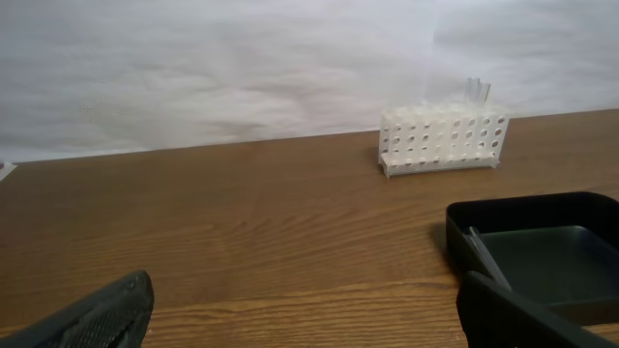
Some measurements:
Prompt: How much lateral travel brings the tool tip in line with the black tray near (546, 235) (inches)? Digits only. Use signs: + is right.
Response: 10.3

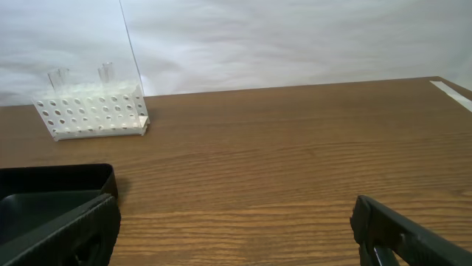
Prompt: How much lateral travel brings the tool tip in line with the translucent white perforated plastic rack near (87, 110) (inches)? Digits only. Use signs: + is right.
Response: -11.0

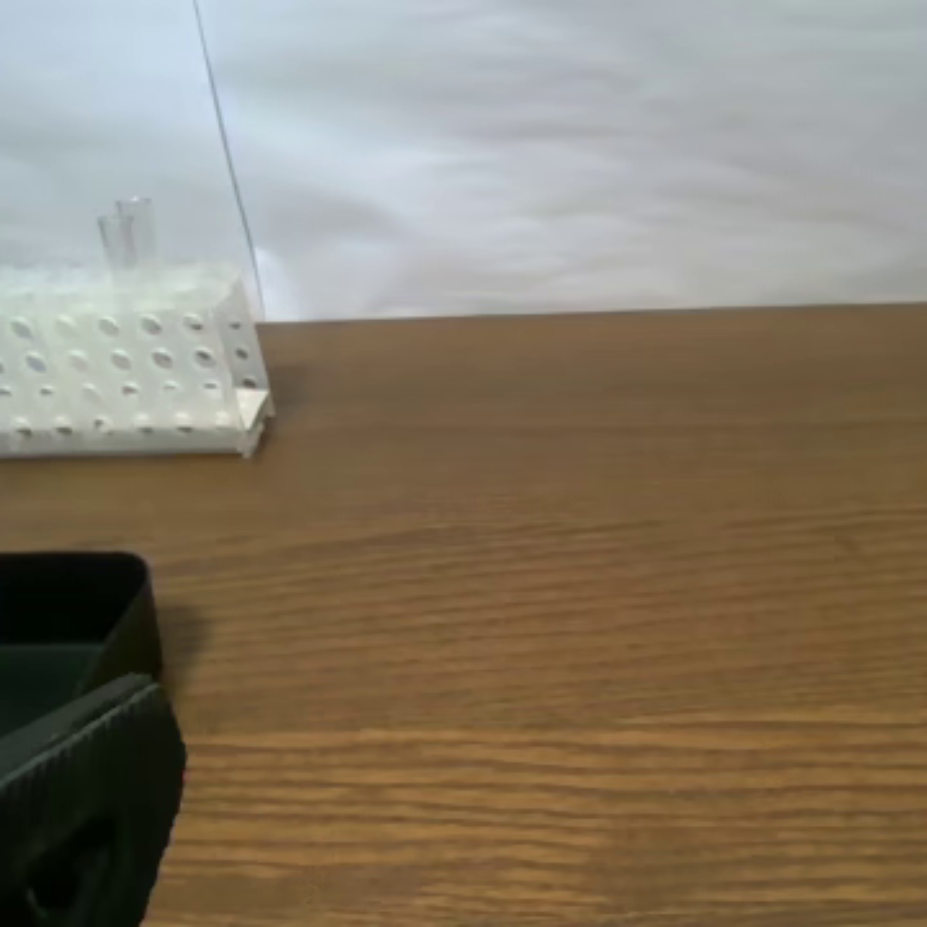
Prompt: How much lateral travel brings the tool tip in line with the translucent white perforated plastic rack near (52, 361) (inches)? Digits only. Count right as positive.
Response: -11.2

